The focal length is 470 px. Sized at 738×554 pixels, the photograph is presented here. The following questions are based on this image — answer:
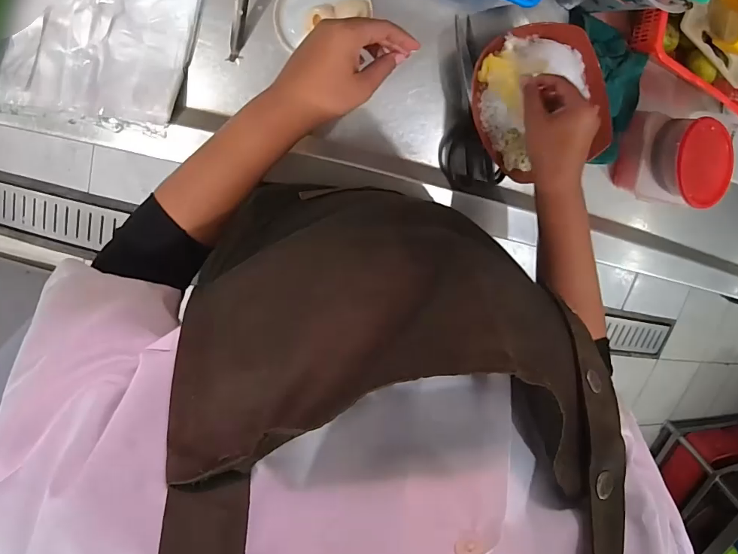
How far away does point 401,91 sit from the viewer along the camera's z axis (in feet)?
1.589

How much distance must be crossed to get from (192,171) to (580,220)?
33.0 cm

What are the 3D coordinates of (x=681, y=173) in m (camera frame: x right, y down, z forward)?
(0.355, -0.107, 0.430)

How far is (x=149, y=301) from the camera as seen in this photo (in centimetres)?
27.5

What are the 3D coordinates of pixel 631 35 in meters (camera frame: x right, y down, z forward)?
(0.350, -0.308, 0.479)

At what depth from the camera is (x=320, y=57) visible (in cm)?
30.9

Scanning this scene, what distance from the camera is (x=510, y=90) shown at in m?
0.425

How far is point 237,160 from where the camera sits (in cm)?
31.4

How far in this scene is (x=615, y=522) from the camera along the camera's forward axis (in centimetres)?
18.4

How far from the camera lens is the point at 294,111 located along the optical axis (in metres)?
0.316

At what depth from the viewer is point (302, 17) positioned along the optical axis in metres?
0.424

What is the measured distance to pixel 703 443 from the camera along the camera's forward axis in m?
1.869

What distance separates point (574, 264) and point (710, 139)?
272 mm

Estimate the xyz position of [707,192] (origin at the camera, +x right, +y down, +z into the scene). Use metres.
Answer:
(0.410, -0.089, 0.444)
